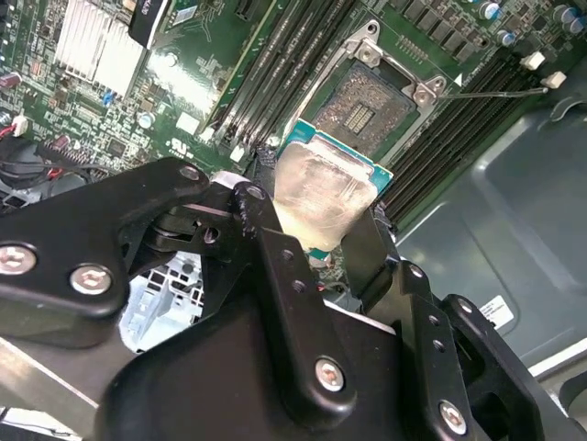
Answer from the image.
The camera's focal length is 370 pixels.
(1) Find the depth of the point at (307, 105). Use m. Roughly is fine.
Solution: 0.24m
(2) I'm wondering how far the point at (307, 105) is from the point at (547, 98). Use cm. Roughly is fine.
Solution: 15cm
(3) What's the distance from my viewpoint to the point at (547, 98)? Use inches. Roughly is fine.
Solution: 9in
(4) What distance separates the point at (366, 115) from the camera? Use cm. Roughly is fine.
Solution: 24cm
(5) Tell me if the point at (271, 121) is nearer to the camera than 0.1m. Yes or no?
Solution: No
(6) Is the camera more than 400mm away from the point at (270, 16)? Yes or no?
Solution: No
